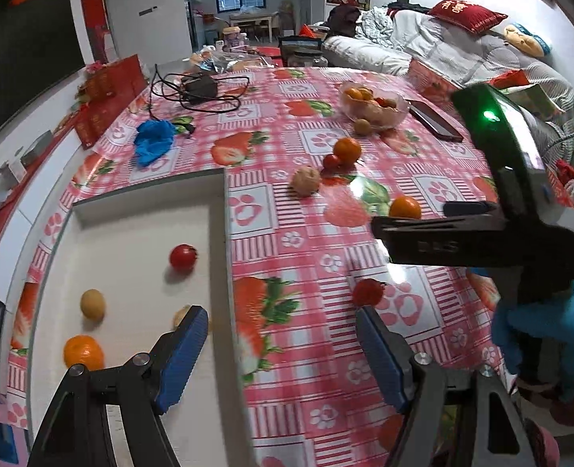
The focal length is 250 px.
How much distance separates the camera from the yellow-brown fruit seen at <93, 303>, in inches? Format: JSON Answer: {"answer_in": 6.0}
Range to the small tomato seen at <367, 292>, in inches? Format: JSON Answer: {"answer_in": 6.8}
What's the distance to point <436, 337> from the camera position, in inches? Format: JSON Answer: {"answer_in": 6.3}
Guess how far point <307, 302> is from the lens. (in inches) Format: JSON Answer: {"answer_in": 7.3}
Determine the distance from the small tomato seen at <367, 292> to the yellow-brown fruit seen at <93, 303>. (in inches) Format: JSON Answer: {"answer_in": 8.9}
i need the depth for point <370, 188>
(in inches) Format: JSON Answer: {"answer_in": 10.5}
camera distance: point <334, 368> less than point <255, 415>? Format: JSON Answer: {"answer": false}
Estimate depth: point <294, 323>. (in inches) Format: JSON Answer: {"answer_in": 6.9}
